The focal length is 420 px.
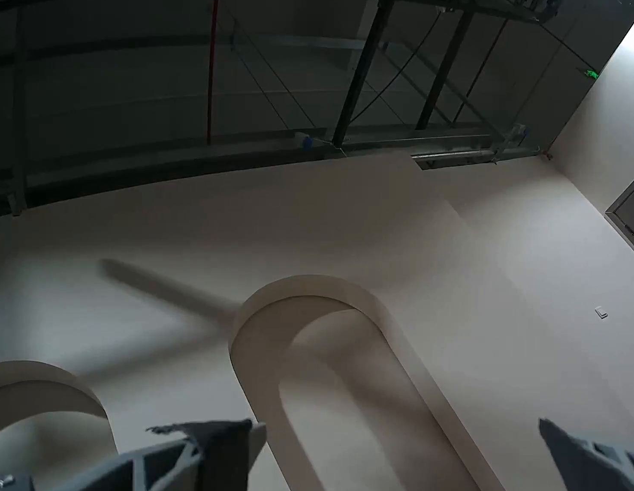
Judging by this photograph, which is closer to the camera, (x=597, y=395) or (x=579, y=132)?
(x=597, y=395)

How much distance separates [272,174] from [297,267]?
69.9 cm

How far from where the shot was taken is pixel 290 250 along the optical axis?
2.182 m

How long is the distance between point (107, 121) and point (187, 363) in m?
2.969

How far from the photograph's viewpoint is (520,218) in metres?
3.079

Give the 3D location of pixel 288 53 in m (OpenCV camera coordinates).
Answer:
(-0.291, -1.844, 4.211)

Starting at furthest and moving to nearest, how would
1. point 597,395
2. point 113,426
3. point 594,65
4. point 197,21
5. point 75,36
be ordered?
point 594,65 → point 197,21 → point 75,36 → point 597,395 → point 113,426

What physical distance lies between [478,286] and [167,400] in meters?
1.639

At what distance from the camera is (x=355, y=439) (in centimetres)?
174.5

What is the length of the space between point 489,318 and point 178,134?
11.241 feet

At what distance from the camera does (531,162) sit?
12.106 feet

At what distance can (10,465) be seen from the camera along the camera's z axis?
1.479 metres

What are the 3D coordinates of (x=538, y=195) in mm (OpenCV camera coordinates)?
(1852, -478, 3343)

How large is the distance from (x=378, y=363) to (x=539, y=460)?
2.927 ft

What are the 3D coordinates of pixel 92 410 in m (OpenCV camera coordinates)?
(-0.932, 0.647, 1.684)

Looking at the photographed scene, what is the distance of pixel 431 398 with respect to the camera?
1.843 metres

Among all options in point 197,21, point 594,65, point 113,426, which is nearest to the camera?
point 113,426

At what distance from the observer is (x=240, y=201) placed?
92.76 inches

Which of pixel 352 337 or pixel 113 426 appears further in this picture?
pixel 352 337

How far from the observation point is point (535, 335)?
2060mm

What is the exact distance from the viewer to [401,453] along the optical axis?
5.646ft

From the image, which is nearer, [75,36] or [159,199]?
[159,199]

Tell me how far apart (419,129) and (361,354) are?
2.255 meters
